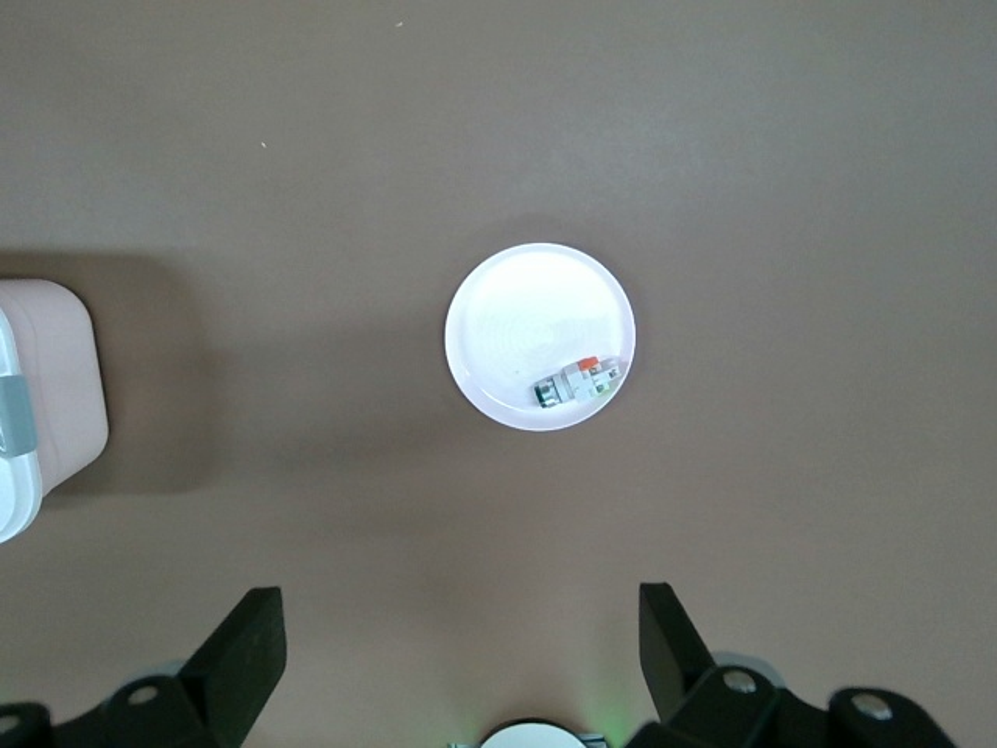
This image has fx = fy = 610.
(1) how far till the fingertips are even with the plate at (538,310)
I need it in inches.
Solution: 17.3 in
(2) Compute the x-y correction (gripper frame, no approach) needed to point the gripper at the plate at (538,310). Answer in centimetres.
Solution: right: 5.0 cm, then up: 7.4 cm
